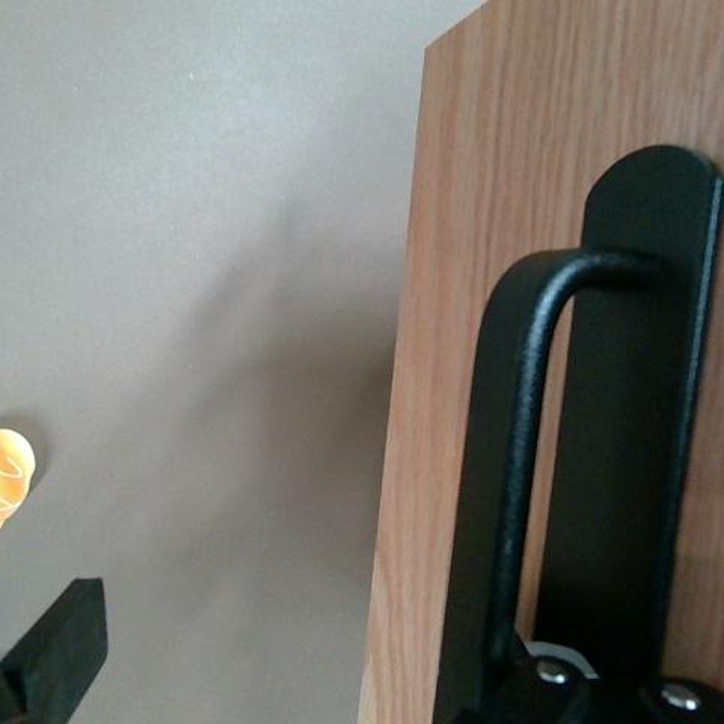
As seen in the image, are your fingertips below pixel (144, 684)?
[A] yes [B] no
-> [B]
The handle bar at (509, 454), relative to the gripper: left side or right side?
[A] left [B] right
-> [B]
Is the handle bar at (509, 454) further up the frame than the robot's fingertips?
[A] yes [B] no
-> [A]
